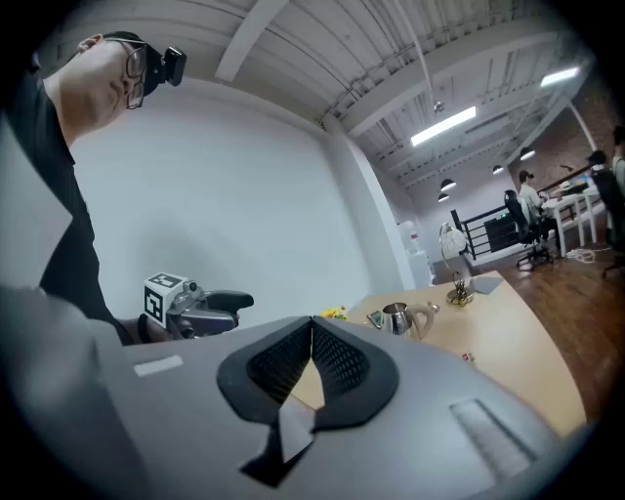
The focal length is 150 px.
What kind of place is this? An open office or workshop
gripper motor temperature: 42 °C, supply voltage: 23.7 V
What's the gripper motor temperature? 42 °C
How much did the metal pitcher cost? I can't tell its price from a photo.
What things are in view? Gripper jaws, a table, a metal pitcher, people, chairs, ceiling lights
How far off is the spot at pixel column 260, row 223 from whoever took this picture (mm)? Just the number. 769
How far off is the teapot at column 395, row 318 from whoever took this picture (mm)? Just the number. 459
